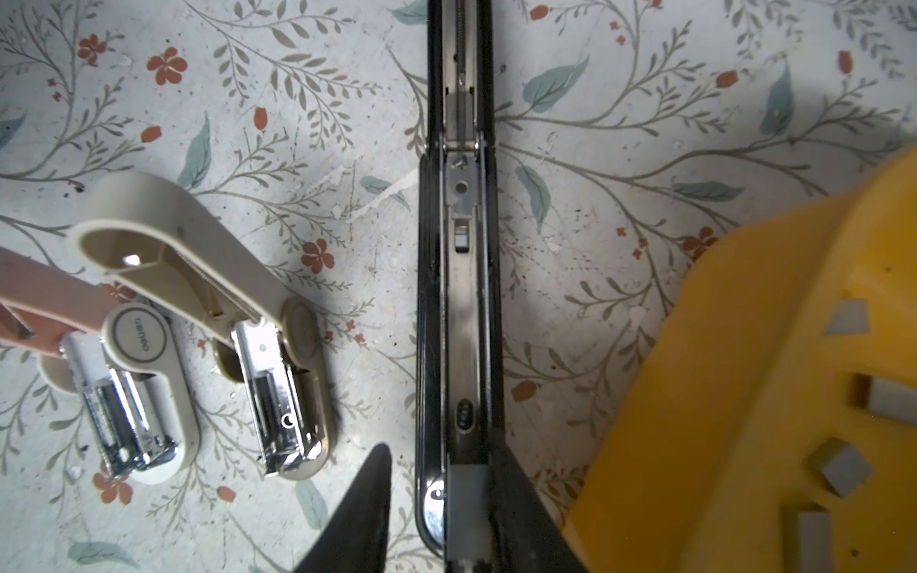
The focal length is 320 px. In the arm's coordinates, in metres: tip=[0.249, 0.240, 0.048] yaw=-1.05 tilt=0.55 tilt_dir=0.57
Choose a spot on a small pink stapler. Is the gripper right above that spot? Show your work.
Small pink stapler: at (103, 344)
Going straight down, the gripper lands at: (438, 452)
Error right in the image ~ -0.119 m
Error up in the image ~ 0.030 m
Image right, in the arm's axes = (cos(yaw), sin(yaw)) = (cos(-1.05), sin(-1.05)) = (0.498, -0.867)
Image up, in the arm's axes = (-sin(yaw), cos(yaw)) = (0.867, 0.498)
Move = error right * image right + error up * image up = -0.119 * (0.498, -0.867) + 0.030 * (0.867, 0.498) = (-0.033, 0.118) m
New position = tip + move = (0.249, 0.240) + (-0.033, 0.118) = (0.216, 0.358) m
Distance to move = sqrt((-0.033)**2 + 0.118**2) = 0.123 m
Lined up (within 0.02 m)? 0.123 >= 0.02, so no
